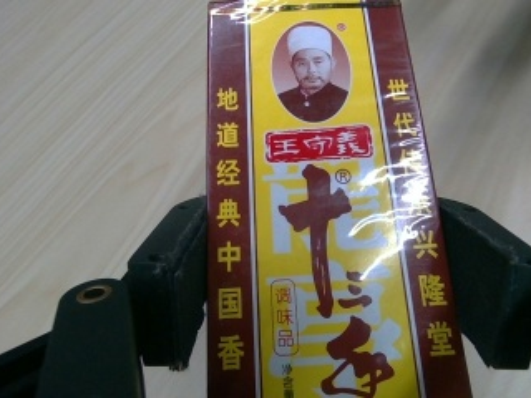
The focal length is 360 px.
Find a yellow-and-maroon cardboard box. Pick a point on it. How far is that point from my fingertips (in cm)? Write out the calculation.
Where the fingertips would meet: pixel (321, 223), depth ≈ 11.4 cm
Yellow-and-maroon cardboard box: pixel (332, 319), depth ≈ 7.2 cm
Ahead = object depth - fingertip depth = 7.2 - 11.4 = -4.2 cm
Right of the fingertips ≈ -0.1 cm
Down from the fingertips ≈ 1.7 cm
Straight-line distance = √(ahead² + right² + down²) = √((-4.2)² + (-0.1)² + 1.7²) = 4.5 cm
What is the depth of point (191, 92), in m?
0.220
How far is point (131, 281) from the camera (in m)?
0.066
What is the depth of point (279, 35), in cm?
9.0
